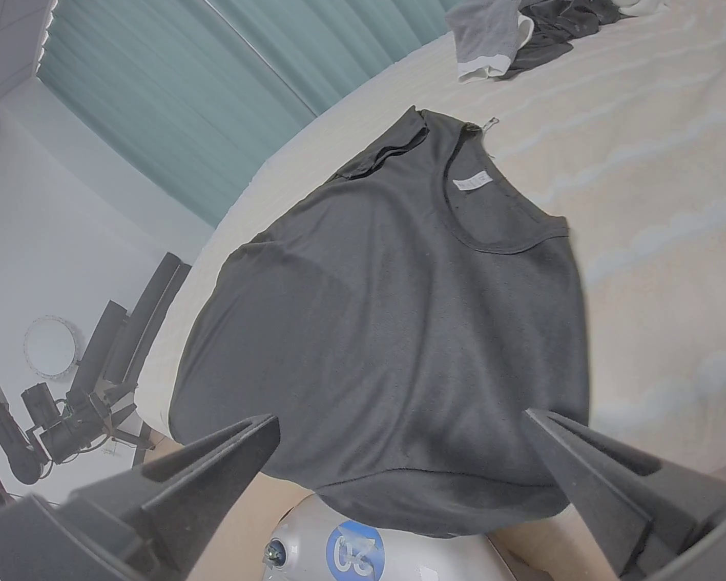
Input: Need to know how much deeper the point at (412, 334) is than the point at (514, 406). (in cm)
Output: 6.1
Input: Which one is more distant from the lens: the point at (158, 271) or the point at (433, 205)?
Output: point at (158, 271)
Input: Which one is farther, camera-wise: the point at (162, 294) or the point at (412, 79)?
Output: point at (162, 294)
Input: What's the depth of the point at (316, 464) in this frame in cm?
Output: 17.3
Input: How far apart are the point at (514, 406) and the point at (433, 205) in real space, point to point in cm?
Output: 17.6
